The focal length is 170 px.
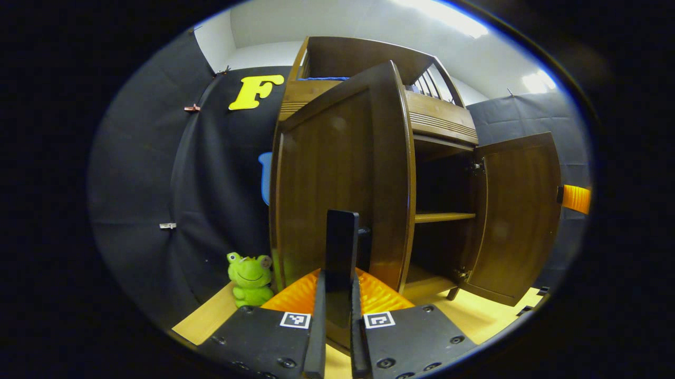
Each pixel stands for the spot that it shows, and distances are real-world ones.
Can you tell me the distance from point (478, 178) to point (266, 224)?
34.91 inches

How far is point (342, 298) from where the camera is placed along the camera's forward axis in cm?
10.4

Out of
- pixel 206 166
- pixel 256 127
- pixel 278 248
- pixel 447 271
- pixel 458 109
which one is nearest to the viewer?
pixel 278 248

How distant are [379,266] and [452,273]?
541 mm

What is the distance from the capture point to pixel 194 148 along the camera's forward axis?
0.646 metres

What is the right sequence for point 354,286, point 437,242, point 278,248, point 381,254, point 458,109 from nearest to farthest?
point 354,286 < point 381,254 < point 278,248 < point 458,109 < point 437,242

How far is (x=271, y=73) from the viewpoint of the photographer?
2.733ft

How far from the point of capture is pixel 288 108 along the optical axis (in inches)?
13.57

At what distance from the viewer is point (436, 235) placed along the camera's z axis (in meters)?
0.581

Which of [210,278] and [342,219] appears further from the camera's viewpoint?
[210,278]

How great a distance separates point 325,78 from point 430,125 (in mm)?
346

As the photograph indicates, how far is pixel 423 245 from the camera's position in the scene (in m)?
0.666

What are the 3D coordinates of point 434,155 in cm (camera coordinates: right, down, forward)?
(36.0, -14.9, 52.9)

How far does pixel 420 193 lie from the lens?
2.349 feet

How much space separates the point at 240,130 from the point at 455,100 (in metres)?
1.016

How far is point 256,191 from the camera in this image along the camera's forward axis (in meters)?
0.758

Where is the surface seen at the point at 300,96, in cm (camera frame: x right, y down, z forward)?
(-8.8, -26.5, 35.0)

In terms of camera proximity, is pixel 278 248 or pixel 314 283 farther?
pixel 278 248

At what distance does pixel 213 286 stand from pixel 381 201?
3.405ft

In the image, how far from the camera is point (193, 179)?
2.102 feet

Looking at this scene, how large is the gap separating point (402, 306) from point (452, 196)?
0.566 m

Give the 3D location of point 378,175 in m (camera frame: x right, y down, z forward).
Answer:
(0.038, -0.016, 0.149)

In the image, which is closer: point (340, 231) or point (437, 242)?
point (340, 231)
